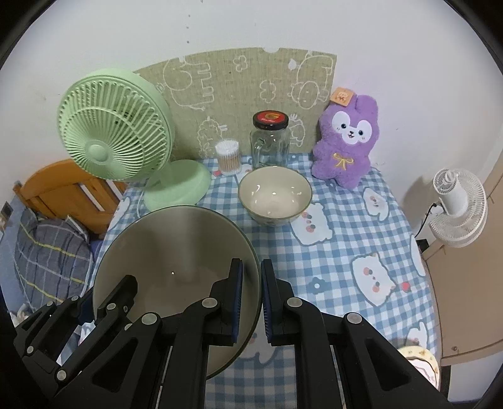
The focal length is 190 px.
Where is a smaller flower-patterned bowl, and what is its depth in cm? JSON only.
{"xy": [275, 195], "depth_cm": 37.5}
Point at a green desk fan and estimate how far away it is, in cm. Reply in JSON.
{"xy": [116, 126], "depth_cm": 18.1}
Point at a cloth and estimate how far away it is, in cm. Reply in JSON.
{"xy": [350, 254], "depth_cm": 32.0}
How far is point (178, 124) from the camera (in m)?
0.418
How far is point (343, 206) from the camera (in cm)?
38.8
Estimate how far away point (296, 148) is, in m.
0.483
